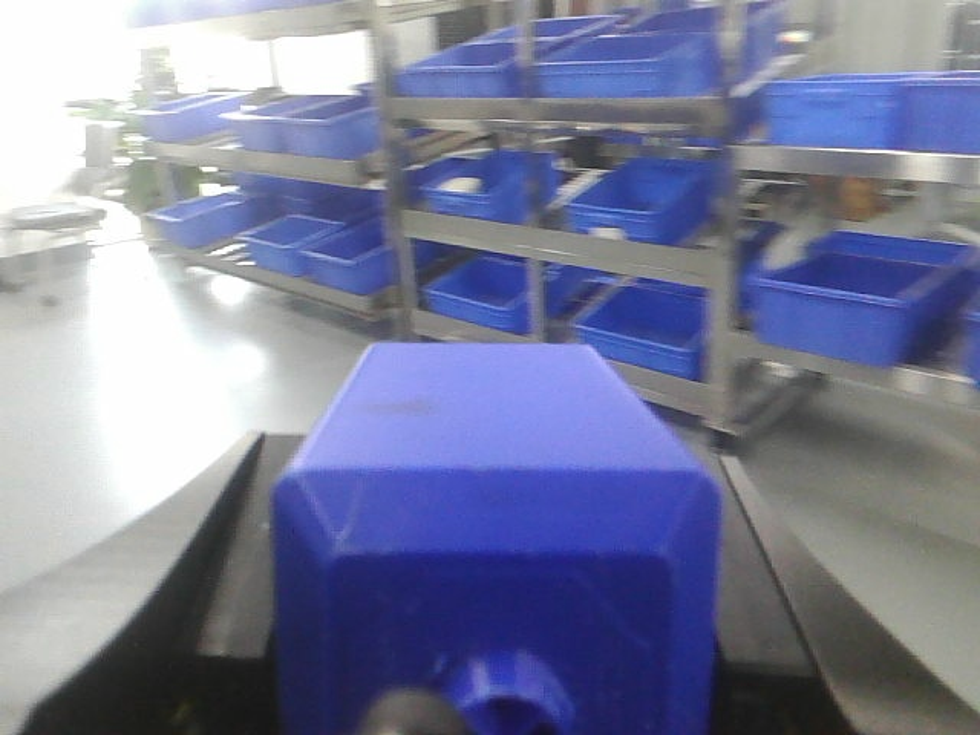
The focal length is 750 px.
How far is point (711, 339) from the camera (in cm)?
203.7
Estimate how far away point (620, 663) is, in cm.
7.2
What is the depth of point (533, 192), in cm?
237.9
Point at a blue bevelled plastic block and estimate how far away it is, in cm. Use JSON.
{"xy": [490, 521], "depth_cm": 7.3}
